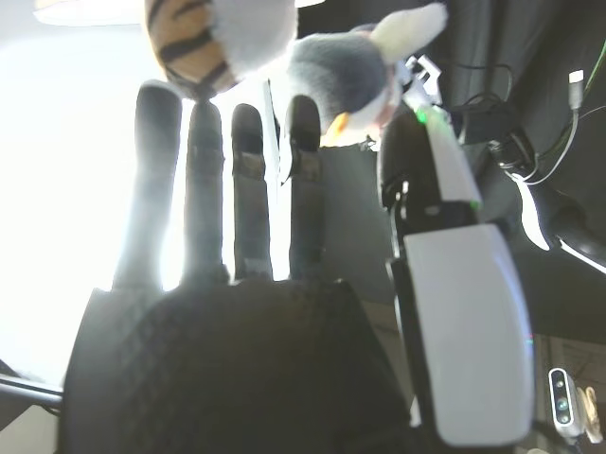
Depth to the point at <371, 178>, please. 42.5in
